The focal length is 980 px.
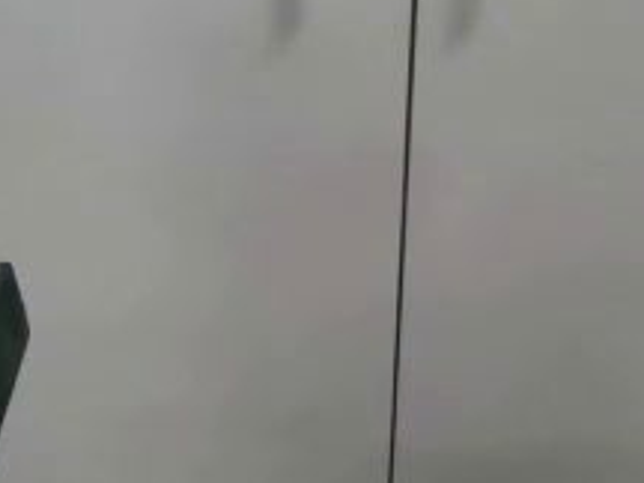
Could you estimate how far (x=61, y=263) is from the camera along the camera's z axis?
542mm

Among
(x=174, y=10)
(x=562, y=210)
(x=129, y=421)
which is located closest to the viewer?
(x=174, y=10)

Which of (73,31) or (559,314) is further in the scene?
(559,314)

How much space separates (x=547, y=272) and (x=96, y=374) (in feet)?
0.90

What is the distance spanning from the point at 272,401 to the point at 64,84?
239 mm

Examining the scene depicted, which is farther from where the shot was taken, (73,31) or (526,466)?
(526,466)

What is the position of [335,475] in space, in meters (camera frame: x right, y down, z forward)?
(0.008, 0.159, 0.661)

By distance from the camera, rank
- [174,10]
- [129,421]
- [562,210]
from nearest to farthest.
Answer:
[174,10]
[562,210]
[129,421]

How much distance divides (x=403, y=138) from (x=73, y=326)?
225 mm

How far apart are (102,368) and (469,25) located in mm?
299

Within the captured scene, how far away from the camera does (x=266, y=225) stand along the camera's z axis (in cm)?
52.4

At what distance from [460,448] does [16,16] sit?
379 mm

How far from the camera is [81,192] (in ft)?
1.68

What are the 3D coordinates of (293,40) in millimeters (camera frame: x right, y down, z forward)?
(-13, -91, 458)

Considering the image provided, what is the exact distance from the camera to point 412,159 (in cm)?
49.8

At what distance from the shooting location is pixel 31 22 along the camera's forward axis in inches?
17.83

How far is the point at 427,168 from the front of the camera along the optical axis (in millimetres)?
502

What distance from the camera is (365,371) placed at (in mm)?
595

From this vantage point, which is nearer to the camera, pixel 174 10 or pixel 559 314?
pixel 174 10

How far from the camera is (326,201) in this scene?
1.687ft

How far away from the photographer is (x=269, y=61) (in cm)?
46.4

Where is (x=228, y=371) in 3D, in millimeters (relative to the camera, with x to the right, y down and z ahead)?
(-58, 79, 596)

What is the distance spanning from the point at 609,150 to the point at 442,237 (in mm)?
95
